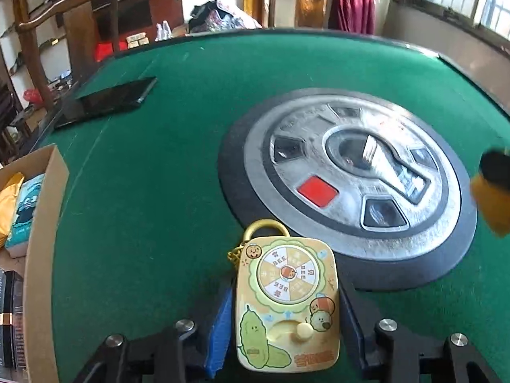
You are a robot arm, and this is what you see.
Grasp planning: width of the yellow cartoon toy card at <286, 302>? Use mm.
Answer:
45 mm.
Which object, the yellow cartoon toy card at <286, 302> or the black phone at <106, 101>, has more distance to the camera?
Answer:
The black phone.
Let me know the depth of the green felt table at <147, 189>. Use mm.
Answer:
165 mm.
